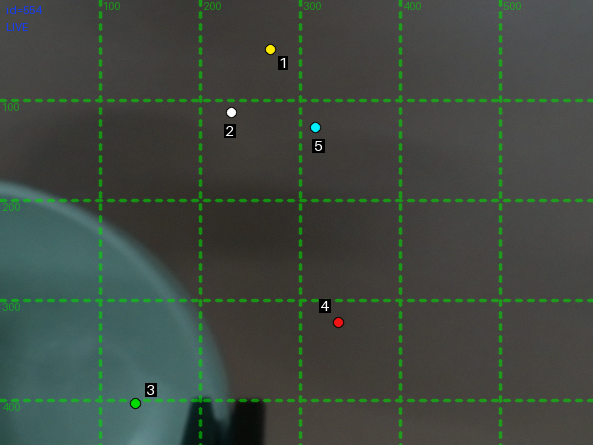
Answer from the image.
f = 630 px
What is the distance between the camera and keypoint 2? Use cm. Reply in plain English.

The distance from the camera to keypoint 2 is 25.7cm.

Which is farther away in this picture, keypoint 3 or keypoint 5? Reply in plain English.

Between keypoint 3 and keypoint 5, the one lying at greater depth is keypoint 5.

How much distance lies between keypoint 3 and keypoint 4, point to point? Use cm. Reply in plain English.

Between keypoint 3 and keypoint 4, the distance is 11.5cm.

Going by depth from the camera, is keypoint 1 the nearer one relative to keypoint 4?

yes

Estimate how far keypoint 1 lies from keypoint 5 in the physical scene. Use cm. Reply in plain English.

As the crow flies, keypoint 5 to keypoint 1 is 3.6cm.

